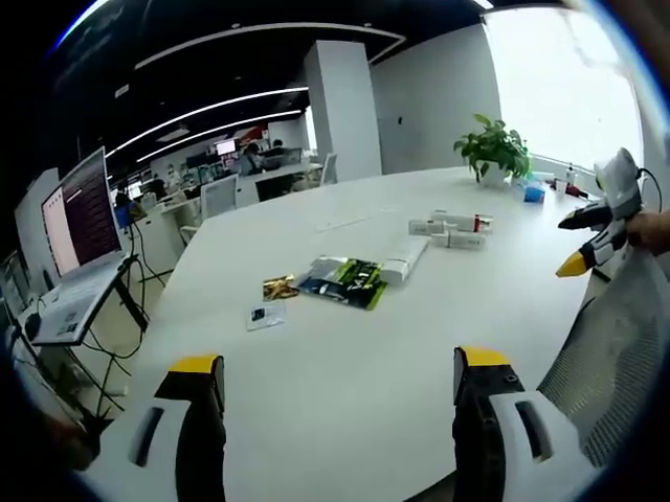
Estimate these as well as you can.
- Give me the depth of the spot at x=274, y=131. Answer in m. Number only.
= 5.059
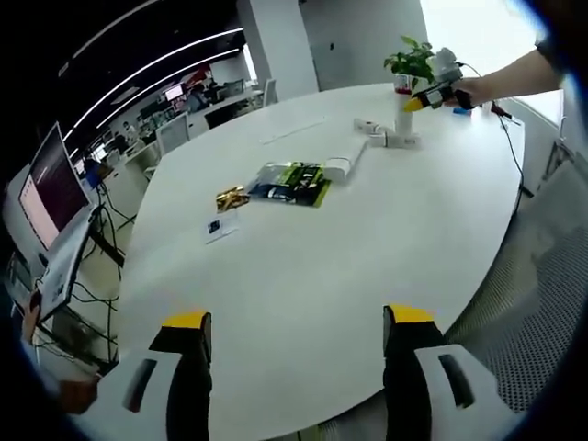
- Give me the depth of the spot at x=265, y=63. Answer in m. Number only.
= 2.179
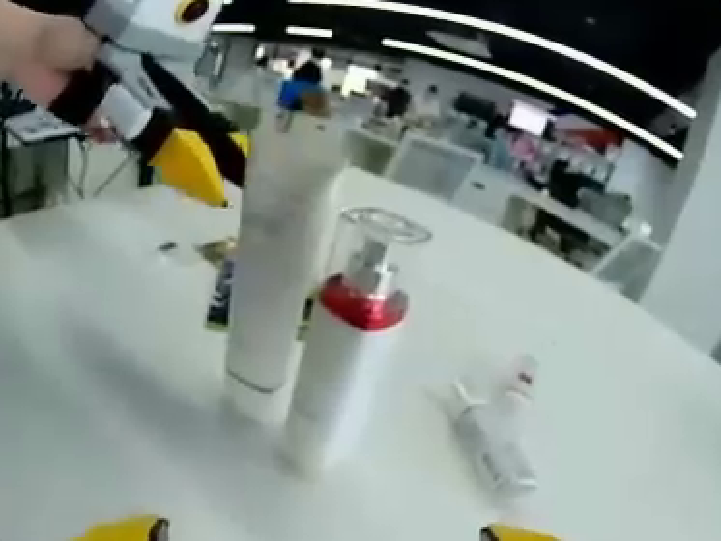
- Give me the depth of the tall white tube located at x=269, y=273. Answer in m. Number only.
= 0.226
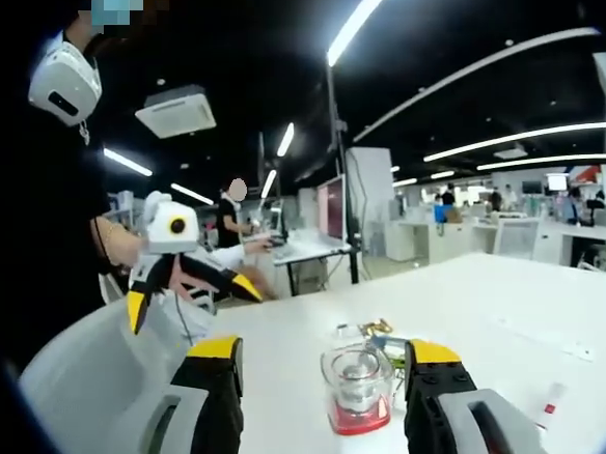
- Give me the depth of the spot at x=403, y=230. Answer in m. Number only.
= 3.662
